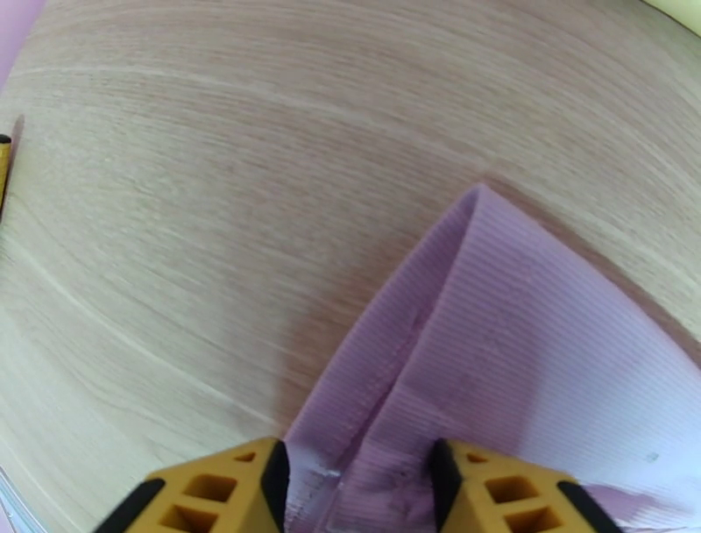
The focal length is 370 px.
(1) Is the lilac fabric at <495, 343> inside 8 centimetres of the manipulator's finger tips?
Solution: Yes.
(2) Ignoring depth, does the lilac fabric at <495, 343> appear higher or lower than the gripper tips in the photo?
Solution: Higher.
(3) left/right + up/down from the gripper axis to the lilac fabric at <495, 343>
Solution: Right: 3.1 centimetres, up: 3.1 centimetres.
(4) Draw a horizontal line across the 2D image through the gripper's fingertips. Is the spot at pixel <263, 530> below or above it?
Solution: Below.
